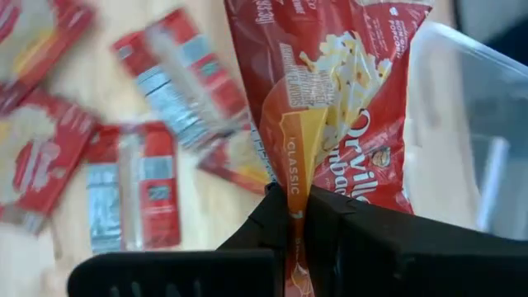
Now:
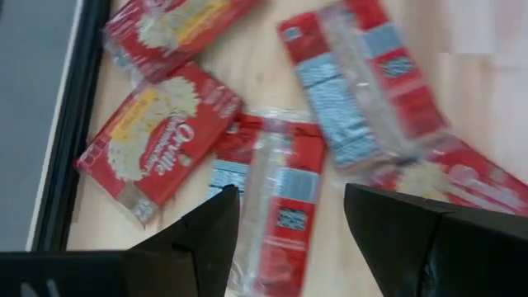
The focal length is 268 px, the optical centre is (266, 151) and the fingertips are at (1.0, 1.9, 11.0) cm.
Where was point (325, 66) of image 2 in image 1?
[158, 75]
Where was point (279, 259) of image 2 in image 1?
[157, 221]
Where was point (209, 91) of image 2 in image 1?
[63, 112]
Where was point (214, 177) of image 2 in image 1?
[90, 180]
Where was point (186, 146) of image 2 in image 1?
[56, 162]
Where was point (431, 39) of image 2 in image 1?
[229, 44]
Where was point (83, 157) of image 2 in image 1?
out of view
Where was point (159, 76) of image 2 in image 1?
[7, 107]
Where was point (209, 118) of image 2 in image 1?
[70, 135]
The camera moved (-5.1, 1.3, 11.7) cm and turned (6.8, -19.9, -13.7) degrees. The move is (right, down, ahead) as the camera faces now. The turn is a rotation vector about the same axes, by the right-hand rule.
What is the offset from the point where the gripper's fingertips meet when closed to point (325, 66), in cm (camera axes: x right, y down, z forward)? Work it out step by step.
In image 1: (158, 75)
Lens distortion: small
With the camera's turn undone = (158, 75) rotated by (-6.8, 19.9, 13.7) degrees = (272, 101)
Parallax in x = 272 - 325 = -53 px
Pixels from centre = 272 - 266 = 6 px
Depth = (focal length · move right - pixels from centre · move ahead) / parallax = (268 · (-5.1) - 6 · 11.7) / (-53) = (-1366.8 - 70.2) / (-53) = -1437 / (-53) = 27.1 cm
Right of the camera = (x - centre x) · depth / focal length = (325 - 266) · 27.1 / 268 = 6.0 cm
Down from the camera = (y - centre y) · depth / focal length = (66 - 151) · 27.1 / 268 = -8.6 cm
From the fingertips = (right, down, depth) - fingertips = (6.0, -8.6, 27.1) - (1.0, 1.9, 11.0) = (5.0, -10.5, 16.1) cm
Is that point where the fingertips would close? no
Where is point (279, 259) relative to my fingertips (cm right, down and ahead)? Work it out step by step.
In image 1: (157, 221)
Lens distortion: small
With the camera's turn undone = (157, 221) rotated by (-6.8, 19.9, 13.7) degrees = (237, 233)
Parallax in x = 237 - 279 = -42 px
Pixels from centre = 237 - 266 = -29 px
Depth = (focal length · move right - pixels from centre · move ahead) / parallax = (268 · (-5.1) - (-29) · 11.7) / (-42) = (-1366.8 - (-339.3)) / (-42) = -1027.5 / (-42) = 24.5 cm
Right of the camera = (x - centre x) · depth / focal length = (279 - 266) · 24.5 / 268 = 1.2 cm
Down from the camera = (y - centre y) · depth / focal length = (259 - 151) · 24.5 / 268 = 9.9 cm
From the fingertips = (right, down, depth) - fingertips = (1.2, 9.9, 24.5) - (1.0, 1.9, 11.0) = (0.2, 8.0, 13.5) cm
Is that point where the fingertips would close? no
